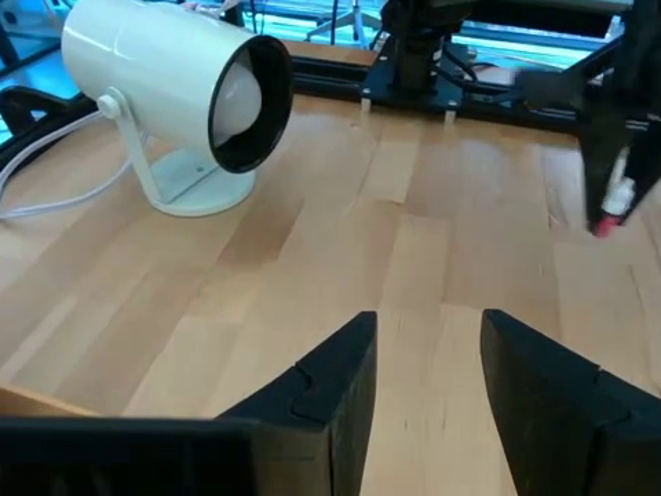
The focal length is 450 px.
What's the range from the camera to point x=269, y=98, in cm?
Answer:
39.0 centimetres
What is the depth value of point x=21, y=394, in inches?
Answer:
10.1 inches
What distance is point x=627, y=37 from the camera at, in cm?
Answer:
28.2 centimetres
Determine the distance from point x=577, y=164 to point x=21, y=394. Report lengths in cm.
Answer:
54.5 centimetres
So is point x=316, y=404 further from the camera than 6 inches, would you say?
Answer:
No
